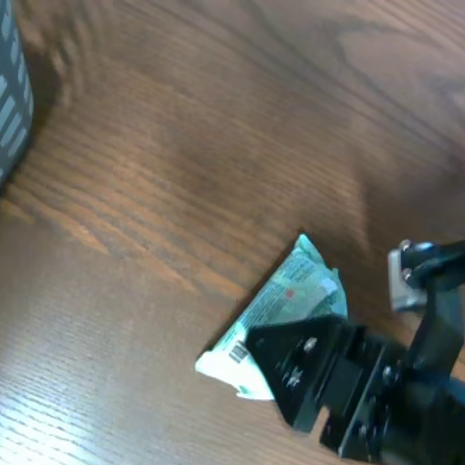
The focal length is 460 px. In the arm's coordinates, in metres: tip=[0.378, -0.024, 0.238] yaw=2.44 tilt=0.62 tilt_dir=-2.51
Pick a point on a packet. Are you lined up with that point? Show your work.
Packet: at (293, 292)
Spot straight below the gripper: (147, 343)
Gap right in the image ~ 0.100 m
Gap up in the image ~ 0.038 m
Image right, in the arm's axes = (cos(yaw), sin(yaw)) = (cos(2.44), sin(2.44)) = (-0.764, 0.645)
Image up, in the arm's axes = (-sin(yaw), cos(yaw)) = (-0.645, -0.764)
Move = gap right * image right + gap up * image up = 0.100 * (-0.764, 0.645) + 0.038 * (-0.645, -0.764) = (-0.101, 0.035) m
Target = tip + move = (0.378, -0.024) + (-0.101, 0.035) = (0.277, 0.011) m
Distance to move = sqrt((-0.101)**2 + 0.035**2) = 0.107 m
Lined up (within 0.02 m)? 0.107 >= 0.02, so no
